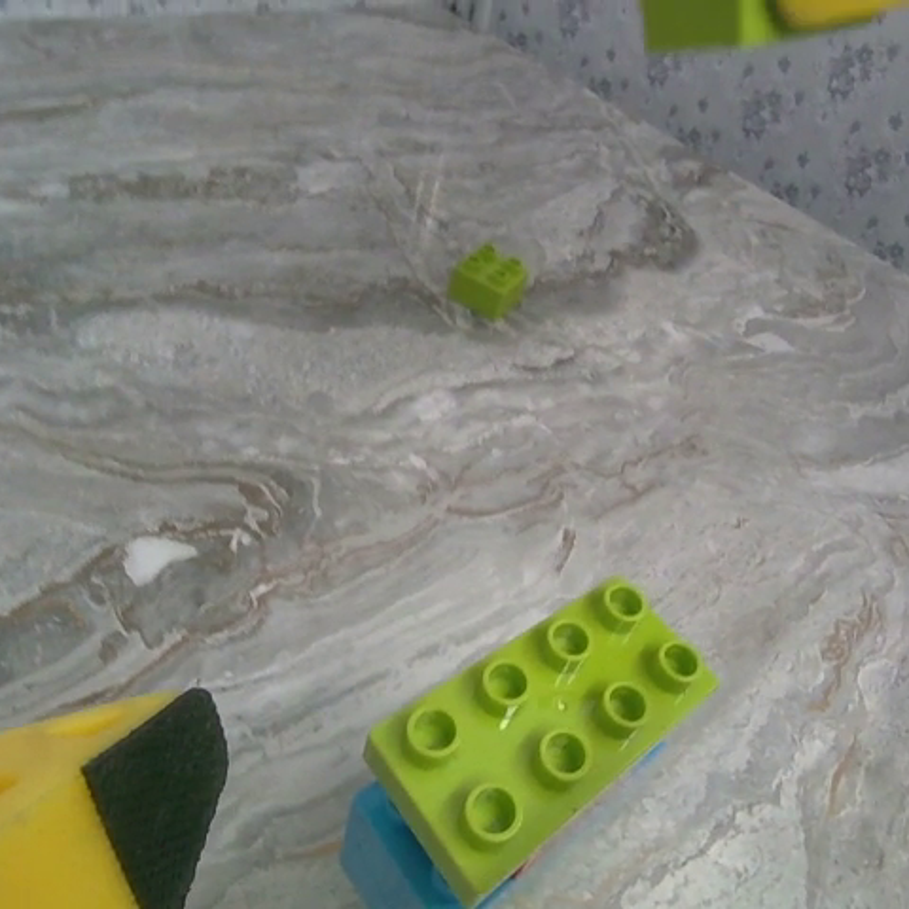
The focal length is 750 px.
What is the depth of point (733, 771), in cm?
25.5
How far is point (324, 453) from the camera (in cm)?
30.0
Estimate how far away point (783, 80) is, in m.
0.688
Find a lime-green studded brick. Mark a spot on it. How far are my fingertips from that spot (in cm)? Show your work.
Where the fingertips would meet: at (572, 735), depth ≈ 9.3 cm
Lime-green studded brick: at (512, 747), depth ≈ 12.8 cm
Forward = object depth − fingertip depth = 12.8 − 9.3 = 3.5 cm
Right of the fingertips ≈ -1.0 cm
Down from the fingertips ≈ 1.5 cm
Distance = √(forward² + right² + down²) = √(3.5² + (-1.0)² + 1.5²) = 3.9 cm
